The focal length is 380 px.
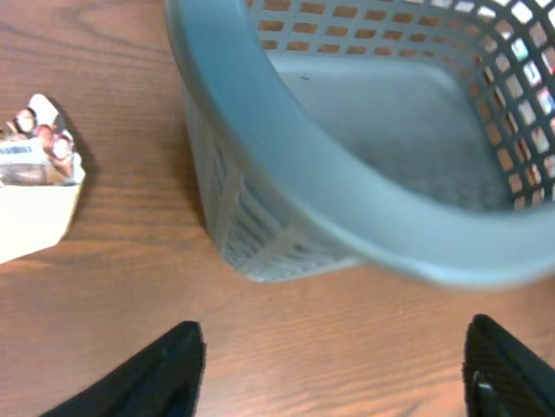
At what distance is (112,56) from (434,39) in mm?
356

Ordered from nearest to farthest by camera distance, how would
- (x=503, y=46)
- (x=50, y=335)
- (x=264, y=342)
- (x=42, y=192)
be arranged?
(x=42, y=192)
(x=50, y=335)
(x=264, y=342)
(x=503, y=46)

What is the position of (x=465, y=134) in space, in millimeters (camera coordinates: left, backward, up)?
(-232, -444, 91)

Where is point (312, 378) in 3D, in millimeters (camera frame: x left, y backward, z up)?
(-31, -328, -149)

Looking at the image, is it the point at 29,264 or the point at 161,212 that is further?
the point at 161,212

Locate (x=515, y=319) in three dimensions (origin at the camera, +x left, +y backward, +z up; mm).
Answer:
(-278, -413, -130)

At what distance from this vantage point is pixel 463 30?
0.414 m

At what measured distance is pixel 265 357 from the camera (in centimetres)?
32.4

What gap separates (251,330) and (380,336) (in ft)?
0.422

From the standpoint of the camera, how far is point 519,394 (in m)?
0.066

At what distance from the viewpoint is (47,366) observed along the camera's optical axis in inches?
11.06

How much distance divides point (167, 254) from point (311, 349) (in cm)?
15.3

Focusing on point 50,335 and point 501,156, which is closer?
point 50,335

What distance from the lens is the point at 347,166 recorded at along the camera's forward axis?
0.080 m

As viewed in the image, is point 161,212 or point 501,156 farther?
point 501,156

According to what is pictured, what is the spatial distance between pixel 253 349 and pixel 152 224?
0.139 metres

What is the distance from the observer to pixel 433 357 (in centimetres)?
36.7

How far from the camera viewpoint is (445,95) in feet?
1.508

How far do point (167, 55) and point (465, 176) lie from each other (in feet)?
1.170

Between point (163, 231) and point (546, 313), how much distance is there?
452 mm

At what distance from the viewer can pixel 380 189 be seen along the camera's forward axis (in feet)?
0.264

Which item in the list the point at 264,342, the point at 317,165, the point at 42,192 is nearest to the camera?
the point at 317,165

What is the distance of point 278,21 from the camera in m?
0.364
